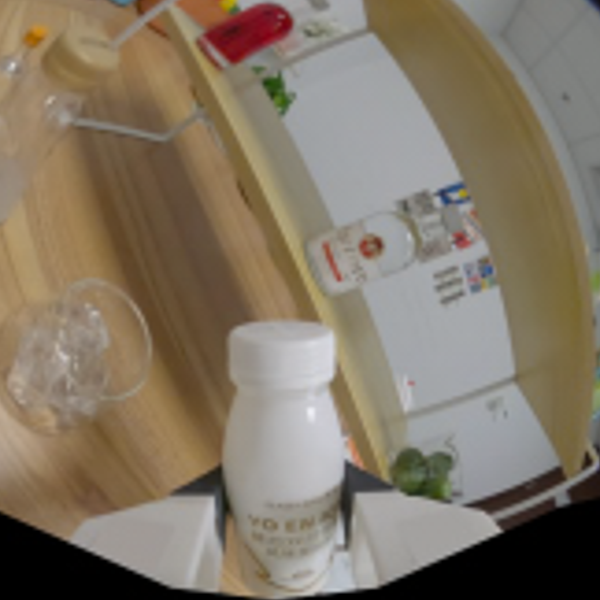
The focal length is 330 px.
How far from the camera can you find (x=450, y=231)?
0.178m

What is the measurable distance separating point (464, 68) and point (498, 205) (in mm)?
129

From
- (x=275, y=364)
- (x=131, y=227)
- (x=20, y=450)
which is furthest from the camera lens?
(x=131, y=227)

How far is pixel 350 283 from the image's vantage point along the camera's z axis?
0.194 meters

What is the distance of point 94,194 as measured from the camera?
24.5cm

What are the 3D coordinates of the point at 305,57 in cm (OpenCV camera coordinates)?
(1.4, -29.6, 31.1)

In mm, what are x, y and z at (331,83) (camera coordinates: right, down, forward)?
(231, -1397, 1738)

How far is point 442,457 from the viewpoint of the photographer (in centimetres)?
20.0

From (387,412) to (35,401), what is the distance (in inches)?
10.68

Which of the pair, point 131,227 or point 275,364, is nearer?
point 275,364

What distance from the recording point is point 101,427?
0.184 metres

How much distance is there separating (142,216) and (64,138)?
12.4 cm

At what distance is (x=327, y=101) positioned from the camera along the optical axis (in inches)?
70.07

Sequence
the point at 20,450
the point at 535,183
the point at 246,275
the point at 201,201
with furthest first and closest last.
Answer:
the point at 246,275, the point at 201,201, the point at 535,183, the point at 20,450

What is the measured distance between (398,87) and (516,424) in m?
2.560

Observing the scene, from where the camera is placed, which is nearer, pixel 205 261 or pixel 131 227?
pixel 131 227

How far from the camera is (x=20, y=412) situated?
12.3cm

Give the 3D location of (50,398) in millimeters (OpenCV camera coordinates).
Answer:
(-124, 49, 121)

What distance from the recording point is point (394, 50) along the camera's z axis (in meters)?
0.265

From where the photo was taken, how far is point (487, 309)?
186.8cm

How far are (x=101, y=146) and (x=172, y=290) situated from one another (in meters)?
0.180

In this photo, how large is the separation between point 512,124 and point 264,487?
0.225 metres

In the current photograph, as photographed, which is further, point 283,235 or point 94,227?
point 94,227
